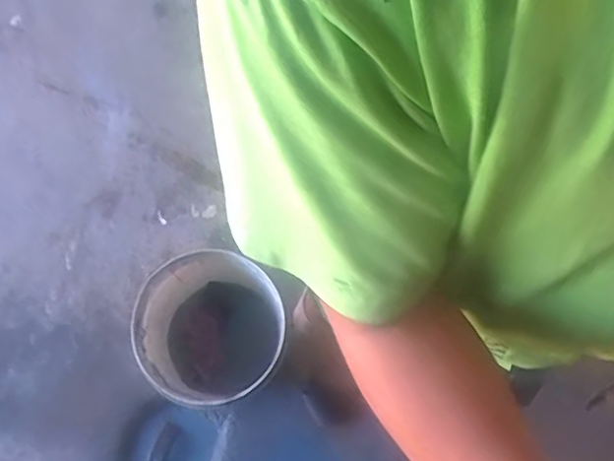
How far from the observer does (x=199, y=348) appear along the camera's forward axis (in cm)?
125.5

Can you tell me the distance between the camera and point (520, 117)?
0.208 metres

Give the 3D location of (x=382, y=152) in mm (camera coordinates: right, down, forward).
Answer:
(32, -34, 238)

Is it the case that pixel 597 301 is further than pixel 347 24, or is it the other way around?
pixel 597 301

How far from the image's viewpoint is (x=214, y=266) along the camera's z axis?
122.4 cm

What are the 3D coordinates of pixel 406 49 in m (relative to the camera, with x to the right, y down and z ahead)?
(0.035, -0.064, 0.196)

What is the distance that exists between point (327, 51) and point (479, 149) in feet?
0.254

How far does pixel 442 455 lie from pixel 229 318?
1.019 metres

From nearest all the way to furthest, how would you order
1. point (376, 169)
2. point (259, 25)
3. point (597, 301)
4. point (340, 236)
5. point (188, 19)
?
1. point (259, 25)
2. point (376, 169)
3. point (340, 236)
4. point (597, 301)
5. point (188, 19)

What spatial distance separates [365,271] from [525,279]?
0.108 meters

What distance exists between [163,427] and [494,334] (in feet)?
3.586

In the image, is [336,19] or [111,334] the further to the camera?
[111,334]

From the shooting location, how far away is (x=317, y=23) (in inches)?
7.59

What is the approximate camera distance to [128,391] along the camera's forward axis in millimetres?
1345

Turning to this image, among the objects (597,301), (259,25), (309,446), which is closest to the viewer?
(259,25)

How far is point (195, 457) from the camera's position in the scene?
132.3 cm

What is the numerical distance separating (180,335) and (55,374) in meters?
0.387

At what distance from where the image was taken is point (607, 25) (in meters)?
0.185

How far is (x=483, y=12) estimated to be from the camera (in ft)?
0.589

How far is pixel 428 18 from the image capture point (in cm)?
18.3

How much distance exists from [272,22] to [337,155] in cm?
6.2

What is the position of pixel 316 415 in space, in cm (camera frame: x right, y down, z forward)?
(2.2, 44.2, 133.0)

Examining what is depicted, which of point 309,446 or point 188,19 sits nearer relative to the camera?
point 309,446
